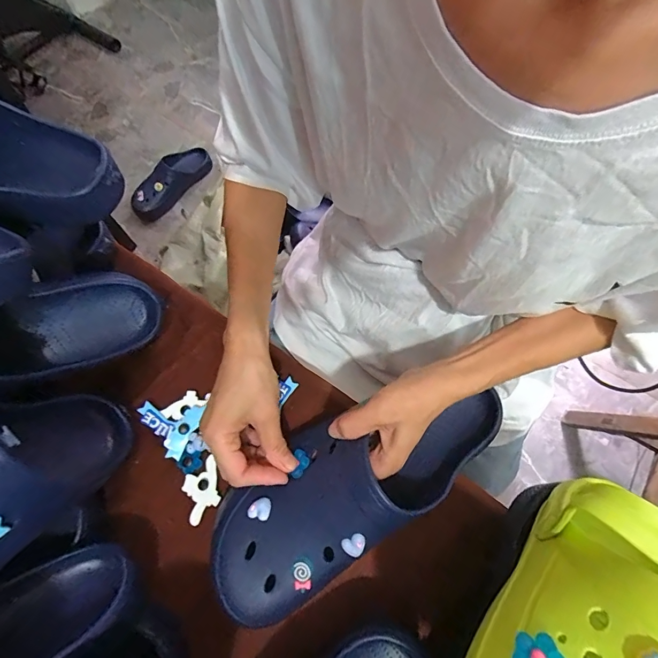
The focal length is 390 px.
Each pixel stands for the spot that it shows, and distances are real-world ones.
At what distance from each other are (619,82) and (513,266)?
130 mm

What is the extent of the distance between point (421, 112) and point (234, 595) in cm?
37.1

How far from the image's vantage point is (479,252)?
0.929ft

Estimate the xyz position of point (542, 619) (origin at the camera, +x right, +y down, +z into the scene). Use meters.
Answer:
(0.119, 0.161, 0.218)

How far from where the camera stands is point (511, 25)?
0.539 ft

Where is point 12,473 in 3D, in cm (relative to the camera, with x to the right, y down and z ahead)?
(-20.6, 9.4, 25.6)

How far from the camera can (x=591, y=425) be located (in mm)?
926

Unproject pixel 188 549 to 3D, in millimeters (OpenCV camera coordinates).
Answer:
(-136, 212, 377)

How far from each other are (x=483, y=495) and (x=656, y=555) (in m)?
0.204

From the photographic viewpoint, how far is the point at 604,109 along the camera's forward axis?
16.7 centimetres

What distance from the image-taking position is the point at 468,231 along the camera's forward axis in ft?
0.924

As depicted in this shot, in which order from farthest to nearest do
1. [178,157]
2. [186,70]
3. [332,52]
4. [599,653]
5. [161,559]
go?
[186,70] → [178,157] → [161,559] → [332,52] → [599,653]

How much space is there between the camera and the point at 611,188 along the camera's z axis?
199 millimetres

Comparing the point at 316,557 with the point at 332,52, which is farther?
the point at 316,557

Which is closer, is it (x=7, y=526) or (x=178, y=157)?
(x=7, y=526)

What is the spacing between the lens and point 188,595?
369 mm

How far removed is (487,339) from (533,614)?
20.6 cm

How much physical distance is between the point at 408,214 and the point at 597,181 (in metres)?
0.132

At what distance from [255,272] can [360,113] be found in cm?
16.8

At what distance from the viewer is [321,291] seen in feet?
1.775

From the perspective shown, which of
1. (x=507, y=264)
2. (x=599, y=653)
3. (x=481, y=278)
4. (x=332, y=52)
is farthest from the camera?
(x=481, y=278)

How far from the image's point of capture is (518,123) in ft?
0.612

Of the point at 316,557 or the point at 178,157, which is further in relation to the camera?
the point at 178,157
